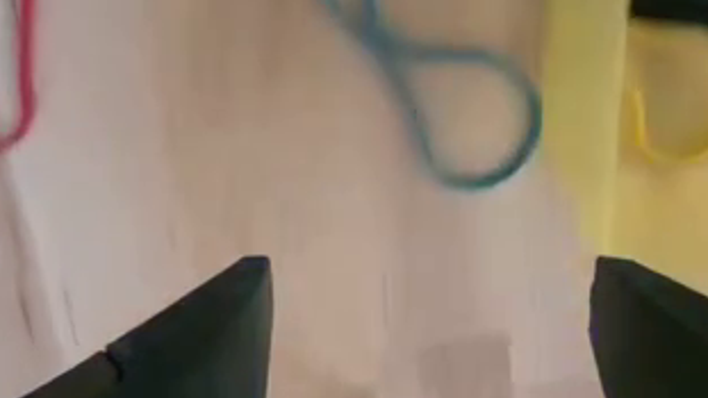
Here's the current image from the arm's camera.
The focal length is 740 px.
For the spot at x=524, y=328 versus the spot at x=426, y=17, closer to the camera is the spot at x=426, y=17.
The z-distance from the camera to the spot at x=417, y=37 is one hundred ninety-eight millimetres.
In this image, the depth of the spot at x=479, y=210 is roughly two hundred fifteen millimetres.
